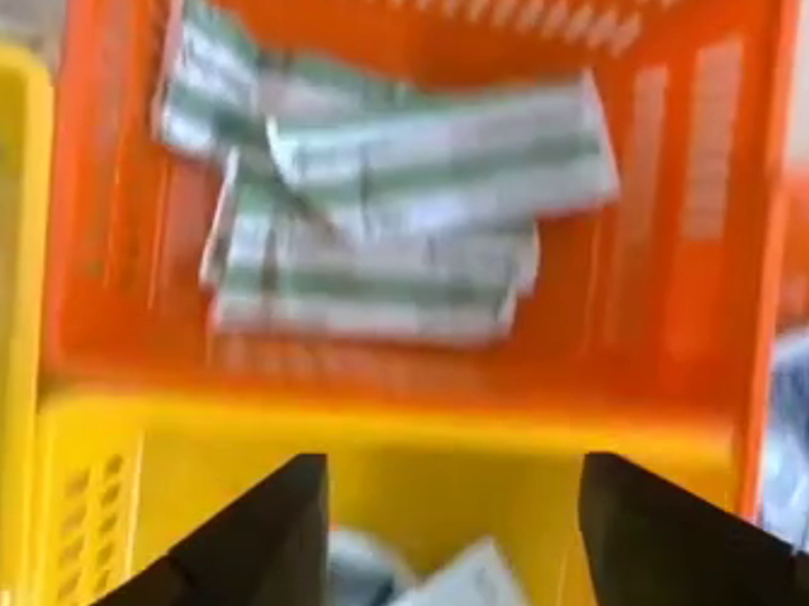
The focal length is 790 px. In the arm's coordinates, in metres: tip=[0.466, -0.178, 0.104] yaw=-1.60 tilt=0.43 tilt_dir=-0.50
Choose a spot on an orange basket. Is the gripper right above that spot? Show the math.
Orange basket: pixel (703, 204)
Where the gripper would land: (392, 444)
Error right in the image: about 0.079 m
Error up in the image: about 0.055 m
Image right, in the arm's axes = (cos(yaw), sin(yaw)) = (cos(-1.60), sin(-1.60)) = (-0.029, -1.000)
Image up, in the arm's axes = (-sin(yaw), cos(yaw)) = (1.000, -0.029)
Move = error right * image right + error up * image up = 0.079 * (-0.029, -1.000) + 0.055 * (1.000, -0.029) = (0.053, -0.081) m
New position = tip + move = (0.466, -0.178) + (0.053, -0.081) = (0.519, -0.259) m
Length of the move = sqrt(0.053^2 + (-0.081)^2) = 0.097 m
Lined up (within 0.02 m)? 0.097 >= 0.02, so no
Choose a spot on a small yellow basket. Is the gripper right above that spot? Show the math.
Small yellow basket: pixel (114, 527)
Where the gripper would land: (392, 444)
Error right in the image: about -0.059 m
Error up in the image: about -0.024 m
Image right, in the arm's axes = (cos(yaw), sin(yaw)) = (cos(-1.60), sin(-1.60)) = (-0.029, -1.000)
Image up, in the arm's axes = (-sin(yaw), cos(yaw)) = (1.000, -0.029)
Move = error right * image right + error up * image up = -0.059 * (-0.029, -1.000) + (-0.024) * (1.000, -0.029) = (-0.022, 0.060) m
New position = tip + move = (0.466, -0.178) + (-0.022, 0.060) = (0.444, -0.118) m
Length of the move = sqrt((-0.022)^2 + 0.060^2) = 0.064 m
Lined up (within 0.02 m)? 0.064 >= 0.02, so no
